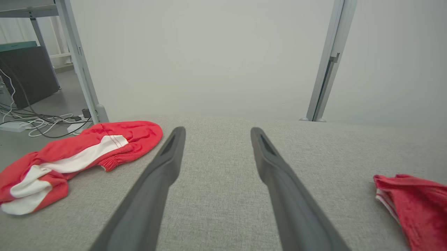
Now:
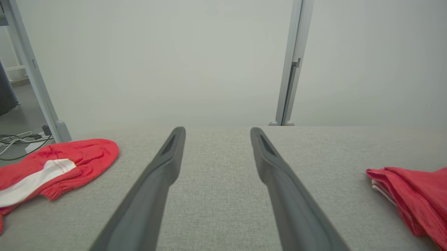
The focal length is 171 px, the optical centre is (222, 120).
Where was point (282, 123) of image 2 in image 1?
[313, 119]
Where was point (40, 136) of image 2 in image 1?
[80, 118]
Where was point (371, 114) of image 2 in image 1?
[412, 117]
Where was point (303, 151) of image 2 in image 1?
[343, 147]
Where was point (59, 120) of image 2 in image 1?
[99, 104]
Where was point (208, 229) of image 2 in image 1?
[254, 209]
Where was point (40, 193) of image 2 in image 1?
[98, 163]
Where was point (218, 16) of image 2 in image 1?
[256, 7]
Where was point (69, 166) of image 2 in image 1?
[122, 142]
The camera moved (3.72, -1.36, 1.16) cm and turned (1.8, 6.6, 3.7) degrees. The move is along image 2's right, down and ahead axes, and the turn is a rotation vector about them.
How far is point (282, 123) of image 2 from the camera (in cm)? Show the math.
Match in image 1: (313, 119)
Lens distortion: small
With the camera's turn undone = (313, 119) rotated by (-1.8, -6.6, -3.7) degrees = (289, 119)
Disparity in x = 289 - 282 = 7 px, too small to triangulate
Depth ≈ 75.6 cm
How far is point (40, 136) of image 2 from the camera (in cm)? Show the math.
Match in image 1: (80, 118)
Lens distortion: too large to triangulate
Depth ≈ 99.1 cm
